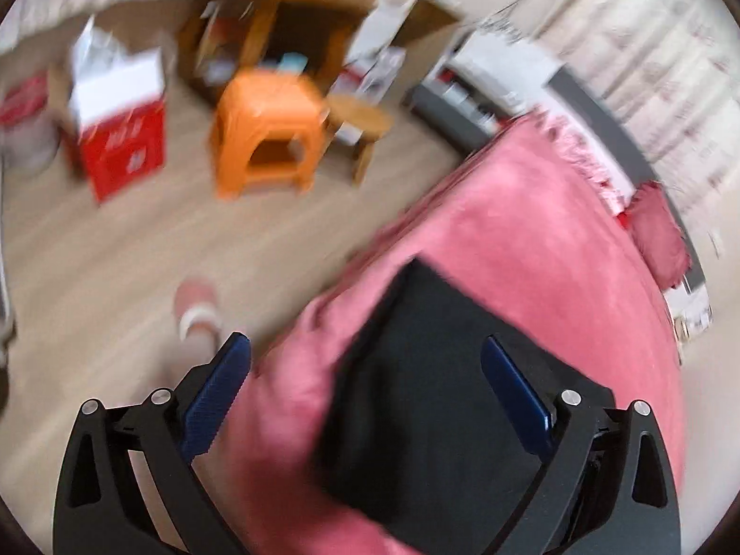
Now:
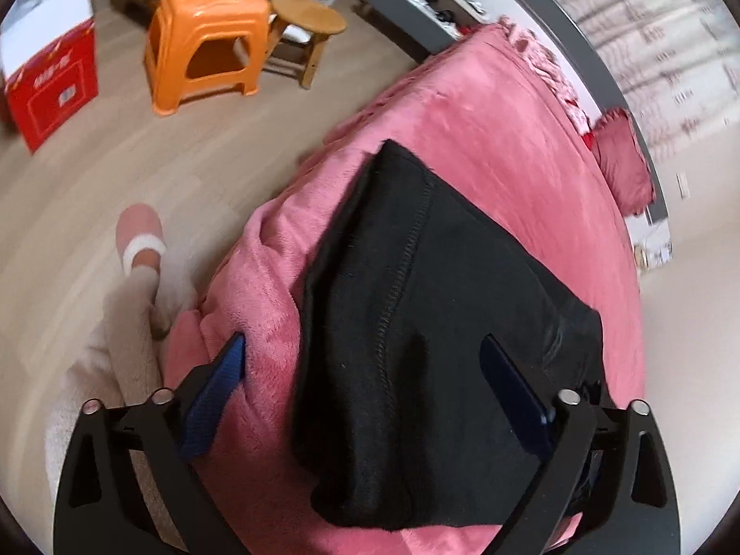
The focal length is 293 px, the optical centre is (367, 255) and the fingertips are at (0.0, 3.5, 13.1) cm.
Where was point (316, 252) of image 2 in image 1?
[355, 339]
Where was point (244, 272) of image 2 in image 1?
[293, 349]
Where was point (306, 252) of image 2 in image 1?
[346, 338]
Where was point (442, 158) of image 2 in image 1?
[464, 265]
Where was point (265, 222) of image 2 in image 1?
[318, 315]
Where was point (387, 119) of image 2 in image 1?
[420, 232]
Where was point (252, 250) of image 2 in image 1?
[302, 335]
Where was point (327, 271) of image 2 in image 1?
[360, 353]
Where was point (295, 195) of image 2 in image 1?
[342, 297]
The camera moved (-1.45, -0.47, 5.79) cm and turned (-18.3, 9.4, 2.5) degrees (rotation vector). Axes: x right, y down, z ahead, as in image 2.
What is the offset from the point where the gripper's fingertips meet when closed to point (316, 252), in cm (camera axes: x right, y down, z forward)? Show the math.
Match in image 1: (355, 339)
Lens distortion: small
Corrected for the turn = (355, 339) rotated by (18.3, -9.4, -2.5) degrees = (309, 245)
Disparity in x = 309 − 316 = -7 px, too small to triangulate
Depth by eye ≈ 15.4 cm
Right of the camera = (x − centre x) × depth ÷ focal length = (316 − 367) × 15.4 ÷ 293 = -2.7 cm
Down from the camera = (y − centre y) × depth ÷ focal length = (252 − 255) × 15.4 ÷ 293 = -0.2 cm
Offset = (right, down, depth) − fingertips = (-2.7, -0.2, 15.4) − (0.0, 3.5, 13.1) = (-2.7, -3.7, 2.3) cm
Would the fingertips close on that exact spot? no
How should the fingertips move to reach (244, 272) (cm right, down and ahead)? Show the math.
Match in image 1: (293, 349)
Lens distortion: too large to triangulate
Depth by eye ≈ 13.8 cm
Right of the camera ≈ -6.2 cm
Down from the camera ≈ 0.8 cm
Offset = (right, down, depth) − fingertips = (-6.2, 0.8, 13.8) − (0.0, 3.5, 13.1) = (-6.2, -2.7, 0.7) cm
Would the fingertips close on that exact spot? no
